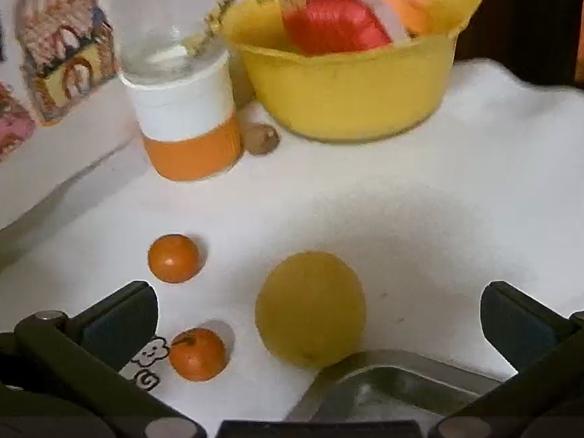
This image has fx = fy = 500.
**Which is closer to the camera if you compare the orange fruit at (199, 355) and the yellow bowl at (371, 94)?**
The orange fruit.

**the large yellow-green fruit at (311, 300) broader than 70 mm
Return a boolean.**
False

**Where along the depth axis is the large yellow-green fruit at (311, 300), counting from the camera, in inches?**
8.8 in.

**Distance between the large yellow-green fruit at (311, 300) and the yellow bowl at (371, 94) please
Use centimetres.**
17.1 cm.

